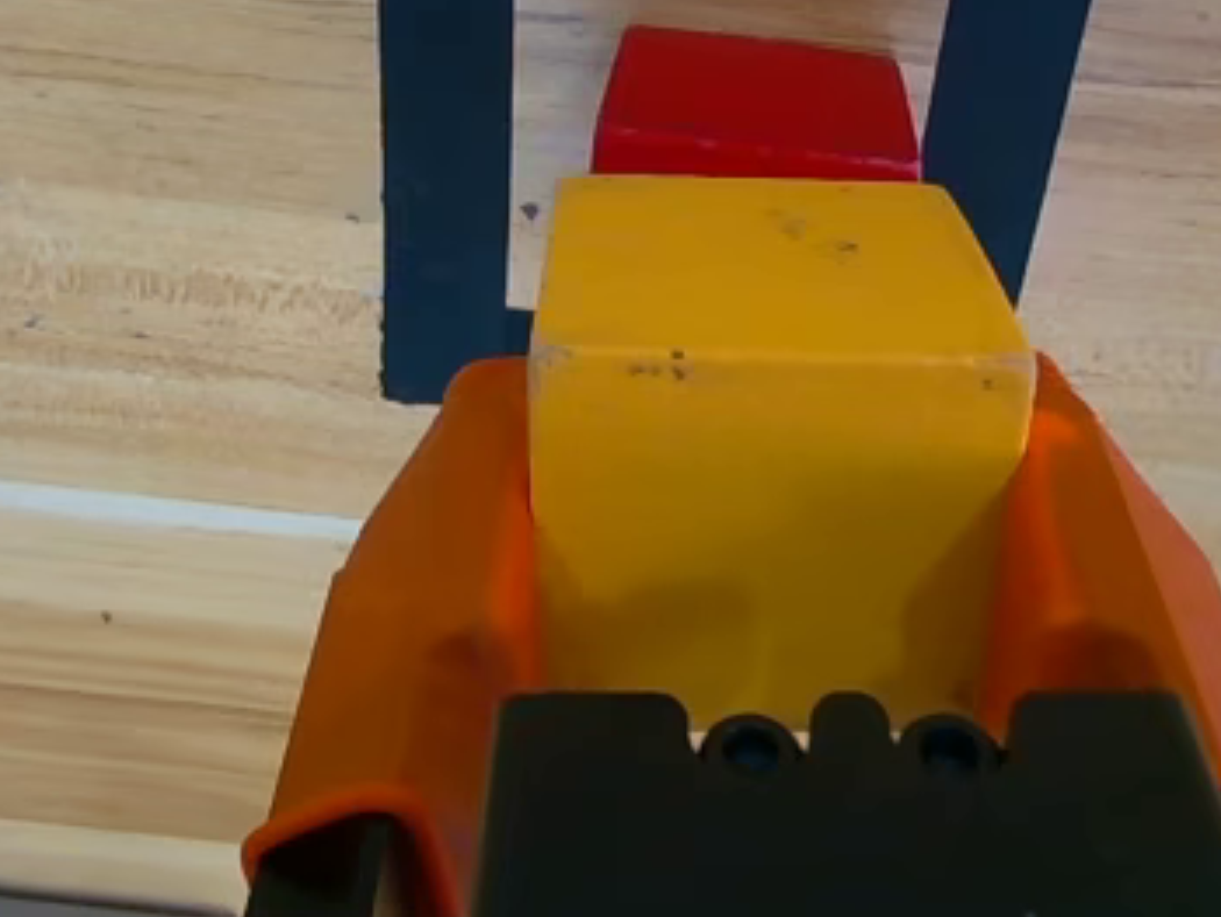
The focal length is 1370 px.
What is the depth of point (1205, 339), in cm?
22.0
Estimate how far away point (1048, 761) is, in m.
0.078
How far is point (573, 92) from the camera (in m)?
0.205
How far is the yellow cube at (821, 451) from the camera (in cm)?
11.8
